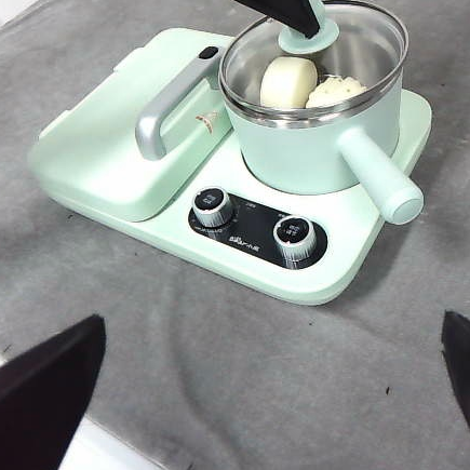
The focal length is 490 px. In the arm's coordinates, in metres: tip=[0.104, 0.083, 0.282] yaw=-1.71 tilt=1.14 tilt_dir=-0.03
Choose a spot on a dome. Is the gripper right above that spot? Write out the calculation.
Dome: pixel (323, 39)
Where the gripper would land: below the picture
Error right in the picture ≈ 0.020 m
Error up in the picture ≈ 0.305 m
Picture right, in the arm's axes = (cos(yaw), sin(yaw)) = (cos(-1.71), sin(-1.71)) = (-0.139, -0.990)
Picture up, in the arm's axes = (-sin(yaw), cos(yaw)) = (0.990, -0.139)
Move = error right * picture right + error up * picture up = 0.020 * (-0.139, -0.990) + 0.305 * (0.990, -0.139) = (0.299, -0.062) m
Goal = tip + move = (0.104, 0.083) + (0.299, -0.062) = (0.403, 0.021) m
Distance to move = sqrt(0.299^2 + (-0.062)^2) = 0.305 m
Lined up (within 0.02 m)? 0.305 >= 0.02, so no
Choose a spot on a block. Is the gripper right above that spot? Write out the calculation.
Block: pixel (287, 81)
Where the gripper would land: below the picture
Error right in the picture ≈ -0.017 m
Error up in the picture ≈ 0.318 m
Picture right, in the arm's axes = (cos(yaw), sin(yaw)) = (cos(-1.71), sin(-1.71)) = (-0.139, -0.990)
Picture up, in the arm's axes = (-sin(yaw), cos(yaw)) = (0.990, -0.139)
Move = error right * picture right + error up * picture up = -0.017 * (-0.139, -0.990) + 0.318 * (0.990, -0.139) = (0.317, -0.027) m
Goal = tip + move = (0.104, 0.083) + (0.317, -0.027) = (0.421, 0.056) m
Distance to move = sqrt(0.317^2 + (-0.027)^2) = 0.318 m
Lined up (within 0.02 m)? 0.318 >= 0.02, so no
